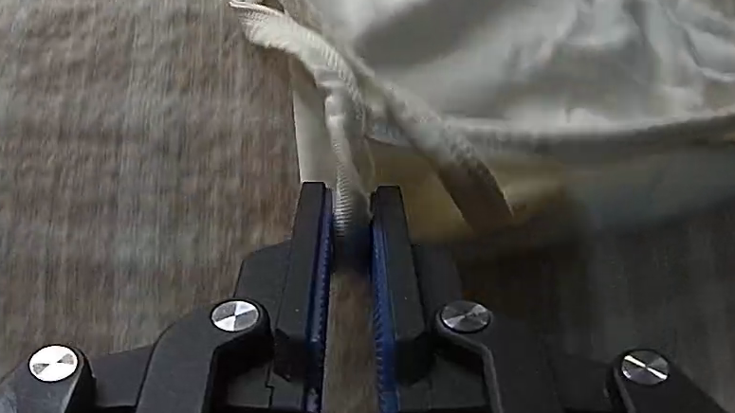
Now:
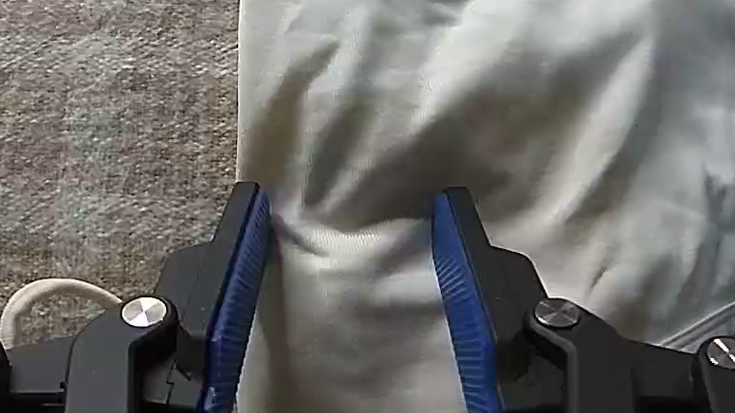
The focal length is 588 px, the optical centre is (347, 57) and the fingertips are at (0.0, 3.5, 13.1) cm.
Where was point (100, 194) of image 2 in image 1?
[162, 94]
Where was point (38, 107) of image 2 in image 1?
[111, 35]
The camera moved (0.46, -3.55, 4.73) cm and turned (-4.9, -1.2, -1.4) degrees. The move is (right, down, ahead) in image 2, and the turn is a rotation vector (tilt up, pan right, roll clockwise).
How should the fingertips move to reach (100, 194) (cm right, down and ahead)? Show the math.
Same point in image 1: (162, 94)
Lens distortion: large, but it mostly cancels out here
With the camera's turn undone = (162, 94) rotated by (4.9, 1.2, 1.4) degrees = (175, 39)
Parallax in y = 39 - 194 = -155 px
Pixels from centre = 39 - 57 = -18 px
Depth = (focal length * move down - pixels from centre * move ahead) / parallax = (588 * (-3.55) - (-18) * 4.73) / (-155) = (-2087.4 - (-85.14)) / (-155) = -2002.26 / (-155) = 12.9 cm
Right of the camera ~ -5.9 cm
Down from the camera ~ 3.3 cm
From the fingertips = (right, down, depth) - fingertips = (-5.9, 3.3, 12.9) - (0.0, 3.5, 13.1) = (-5.9, -0.2, -0.2) cm
Between the fingers? no
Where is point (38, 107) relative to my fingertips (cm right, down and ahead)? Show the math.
Same point in image 1: (111, 35)
Lens distortion: large, but it mostly cancels out here
With the camera's turn undone = (111, 35) rotated by (4.9, 1.2, 1.4) degrees = (125, -21)
Parallax in y = -21 - 107 = -128 px
Pixels from centre = -21 - 57 = -78 px
Depth = (focal length * move down - pixels from centre * move ahead) / parallax = (588 * (-3.55) - (-78) * 4.73) / (-128) = (-2087.4 - (-368.94)) / (-128) = -1718.46 / (-128) = 13.4 cm
Right of the camera ~ -7.9 cm
Down from the camera ~ 1.3 cm
From the fingertips = (right, down, depth) - fingertips = (-7.9, 1.3, 13.4) - (0.0, 3.5, 13.1) = (-7.9, -2.2, 0.3) cm
Between the fingers? no
